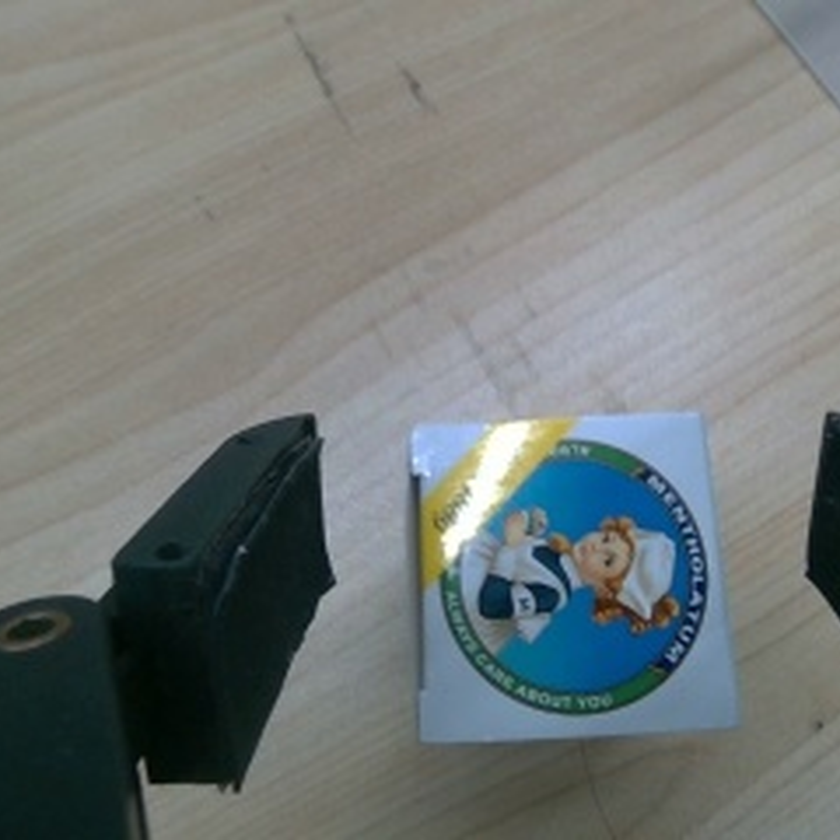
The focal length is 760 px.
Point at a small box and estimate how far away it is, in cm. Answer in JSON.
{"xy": [568, 551], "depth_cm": 10.3}
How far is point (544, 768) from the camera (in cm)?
15.7
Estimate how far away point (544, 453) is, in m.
0.107
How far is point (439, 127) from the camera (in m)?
0.194
